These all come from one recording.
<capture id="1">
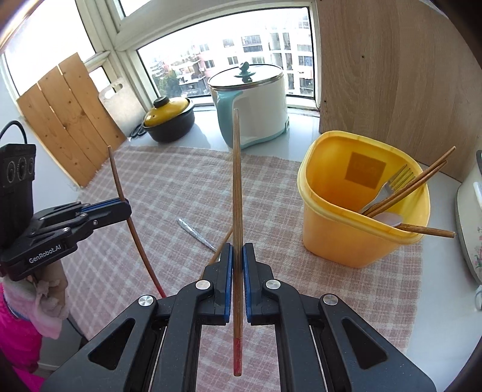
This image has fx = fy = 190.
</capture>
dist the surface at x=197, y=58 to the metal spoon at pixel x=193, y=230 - 55.3cm.
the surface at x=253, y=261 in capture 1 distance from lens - 9.7cm.
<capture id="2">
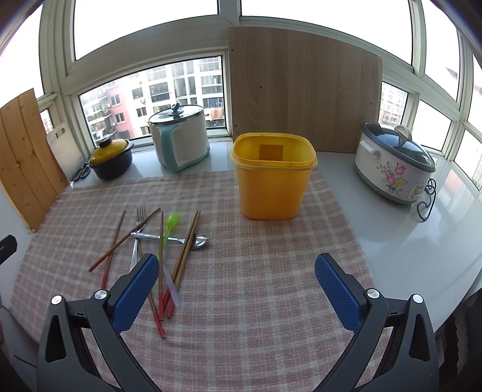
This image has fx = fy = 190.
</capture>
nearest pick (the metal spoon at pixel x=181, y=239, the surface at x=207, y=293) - The surface at x=207, y=293.
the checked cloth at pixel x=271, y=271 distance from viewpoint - 28.9cm.
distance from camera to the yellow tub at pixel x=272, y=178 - 28.7cm.
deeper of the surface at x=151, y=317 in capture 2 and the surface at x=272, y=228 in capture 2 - The surface at x=272, y=228 in capture 2.
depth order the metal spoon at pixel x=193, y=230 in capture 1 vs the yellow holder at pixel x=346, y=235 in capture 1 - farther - The metal spoon.
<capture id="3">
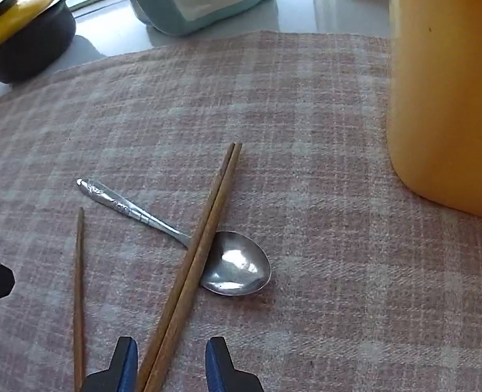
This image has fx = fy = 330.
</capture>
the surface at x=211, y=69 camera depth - 26.9cm.
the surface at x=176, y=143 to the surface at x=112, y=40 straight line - 23.7cm.
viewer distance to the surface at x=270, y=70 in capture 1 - 32.9cm.
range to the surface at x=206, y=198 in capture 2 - 42.3cm.
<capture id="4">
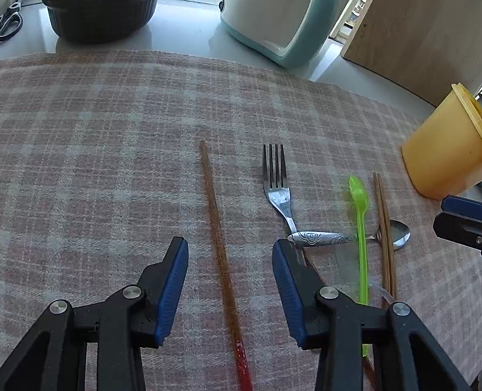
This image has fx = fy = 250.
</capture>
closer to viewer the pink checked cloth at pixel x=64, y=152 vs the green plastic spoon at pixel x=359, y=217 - The pink checked cloth.
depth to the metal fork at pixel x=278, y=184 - 21.7cm.
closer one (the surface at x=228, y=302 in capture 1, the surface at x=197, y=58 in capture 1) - The surface at x=228, y=302 in capture 1.
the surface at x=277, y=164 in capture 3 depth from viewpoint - 20.2cm.
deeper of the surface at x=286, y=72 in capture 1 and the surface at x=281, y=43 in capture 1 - The surface at x=286, y=72 in capture 1.
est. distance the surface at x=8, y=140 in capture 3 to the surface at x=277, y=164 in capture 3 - 29.3cm.
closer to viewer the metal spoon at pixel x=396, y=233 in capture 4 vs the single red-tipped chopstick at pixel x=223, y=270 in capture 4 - The single red-tipped chopstick.
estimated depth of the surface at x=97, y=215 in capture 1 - 13.2cm.
